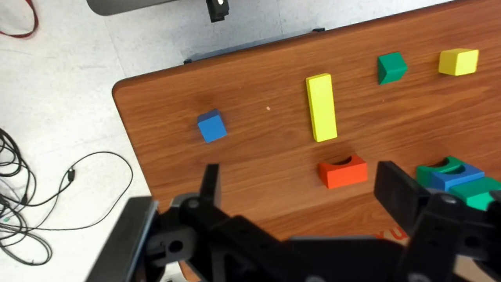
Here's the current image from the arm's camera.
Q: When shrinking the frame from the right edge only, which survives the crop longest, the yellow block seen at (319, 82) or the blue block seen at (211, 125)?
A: the blue block
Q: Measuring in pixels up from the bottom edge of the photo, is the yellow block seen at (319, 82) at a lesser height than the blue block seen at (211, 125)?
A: no
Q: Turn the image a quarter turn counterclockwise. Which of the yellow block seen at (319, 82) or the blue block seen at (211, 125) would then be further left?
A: the yellow block
